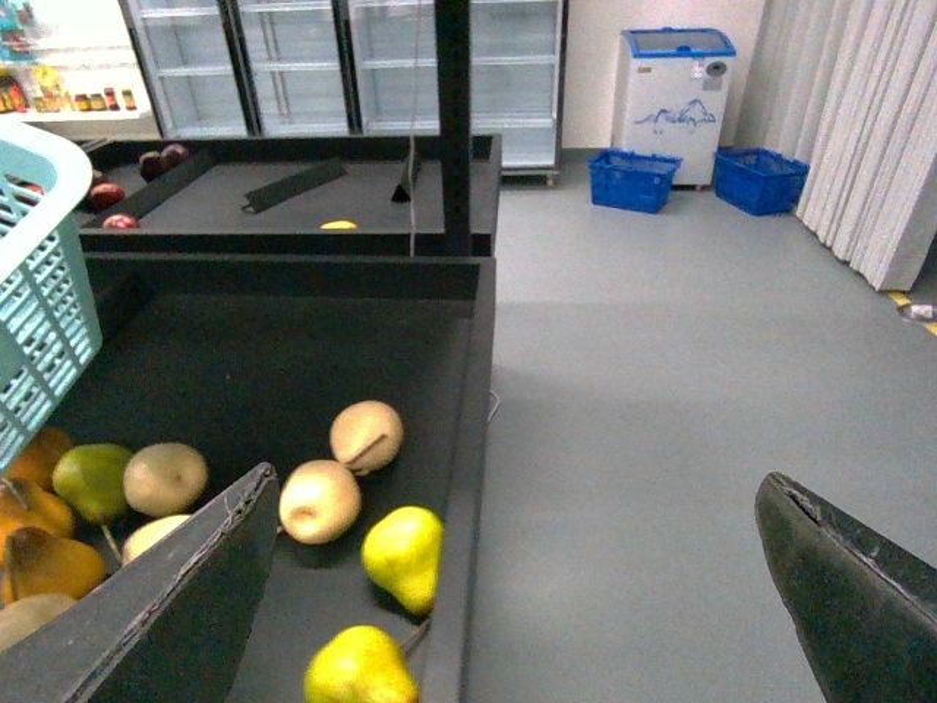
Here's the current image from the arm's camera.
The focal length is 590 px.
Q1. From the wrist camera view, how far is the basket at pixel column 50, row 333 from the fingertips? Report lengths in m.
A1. Roughly 0.403 meters

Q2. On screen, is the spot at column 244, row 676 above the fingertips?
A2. No

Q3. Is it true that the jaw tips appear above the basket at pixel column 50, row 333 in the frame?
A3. No

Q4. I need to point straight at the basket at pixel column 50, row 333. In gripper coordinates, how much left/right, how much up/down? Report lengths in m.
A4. Left 0.286 meters; down 0.107 meters

